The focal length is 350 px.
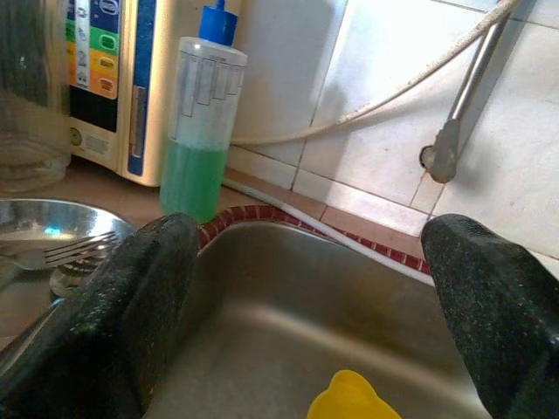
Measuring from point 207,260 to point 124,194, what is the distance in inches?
4.42

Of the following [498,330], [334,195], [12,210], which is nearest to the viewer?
[498,330]

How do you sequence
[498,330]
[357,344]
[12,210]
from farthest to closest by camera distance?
[357,344] > [12,210] > [498,330]

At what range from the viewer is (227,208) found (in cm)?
41.3

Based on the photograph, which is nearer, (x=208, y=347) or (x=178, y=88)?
(x=178, y=88)

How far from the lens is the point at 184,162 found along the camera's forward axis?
32.6cm

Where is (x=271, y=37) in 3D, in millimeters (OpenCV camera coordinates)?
(-9, -219, 449)

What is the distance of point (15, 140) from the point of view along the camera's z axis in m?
0.328

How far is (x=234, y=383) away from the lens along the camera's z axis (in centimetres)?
38.3

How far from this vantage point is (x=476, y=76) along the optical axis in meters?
0.374

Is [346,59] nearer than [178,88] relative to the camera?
No

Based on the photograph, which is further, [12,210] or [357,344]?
[357,344]

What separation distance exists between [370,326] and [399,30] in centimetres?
36.0

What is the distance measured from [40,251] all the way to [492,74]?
47.8 centimetres

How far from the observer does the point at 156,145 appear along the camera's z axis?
1.114 feet

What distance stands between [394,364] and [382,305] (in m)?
0.080

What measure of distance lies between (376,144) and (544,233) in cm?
23.6

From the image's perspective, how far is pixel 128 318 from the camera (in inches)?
2.38

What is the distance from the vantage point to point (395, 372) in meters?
0.432

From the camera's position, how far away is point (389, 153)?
45.1cm

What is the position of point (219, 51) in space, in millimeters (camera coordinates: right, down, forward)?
(-49, -129, 290)

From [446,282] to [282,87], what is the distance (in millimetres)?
418

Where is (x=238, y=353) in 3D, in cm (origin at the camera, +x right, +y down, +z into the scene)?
(-4.7, 17.6, 41.4)
